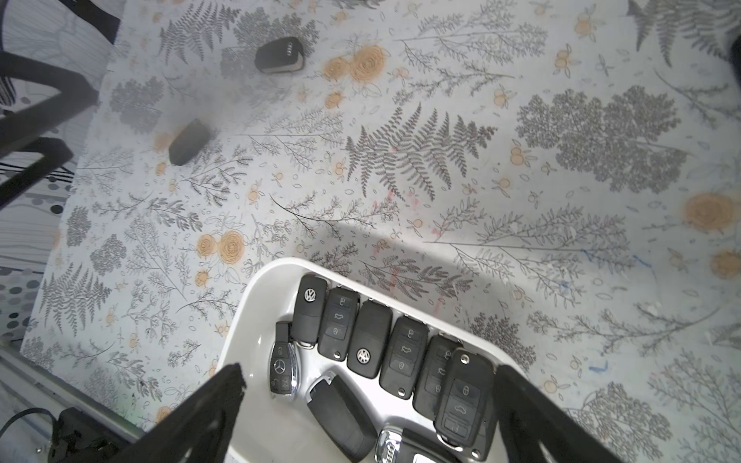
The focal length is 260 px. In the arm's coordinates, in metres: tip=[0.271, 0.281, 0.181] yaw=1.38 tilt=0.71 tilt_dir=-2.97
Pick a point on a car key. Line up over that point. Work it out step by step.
Car key: pixel (465, 396)
Where the gripper would land: (415, 323)
Gap right in the image ~ 0.039 m
Gap up in the image ~ -0.049 m
Image right, in the arm's axes = (cos(yaw), sin(yaw)) = (cos(1.38), sin(1.38)) = (0.190, 0.982)
Image up, in the arm's axes = (-sin(yaw), cos(yaw)) = (-0.982, 0.190)
Move = gap right * image right + gap up * image up = 0.039 * (0.190, 0.982) + (-0.049) * (-0.982, 0.190) = (0.056, 0.029) m
Target = tip + move = (0.271, 0.281) + (0.056, 0.029) = (0.327, 0.310) m
Length of the move = sqrt(0.056**2 + 0.029**2) = 0.063 m
Lined up to begin with (within 0.02 m)? 0.063 >= 0.02, so no
